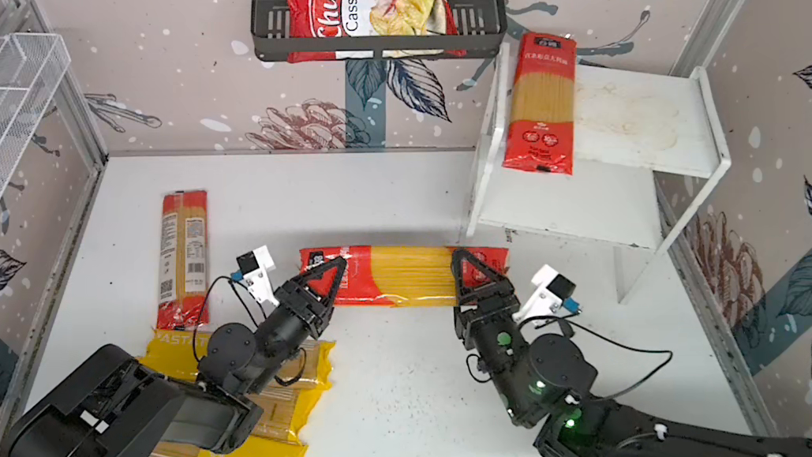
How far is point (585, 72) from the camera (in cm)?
87.2
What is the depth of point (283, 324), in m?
0.734
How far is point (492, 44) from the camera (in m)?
0.913
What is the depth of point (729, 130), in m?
0.992
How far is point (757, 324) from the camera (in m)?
0.947
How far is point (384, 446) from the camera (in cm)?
84.2
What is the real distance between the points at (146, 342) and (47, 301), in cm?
26.2
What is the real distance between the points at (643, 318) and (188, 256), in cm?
80.5
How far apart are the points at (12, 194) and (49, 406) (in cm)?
63.3
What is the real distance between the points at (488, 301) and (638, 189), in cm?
44.4
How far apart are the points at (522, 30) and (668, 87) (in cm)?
29.4
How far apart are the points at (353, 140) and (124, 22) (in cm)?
51.2
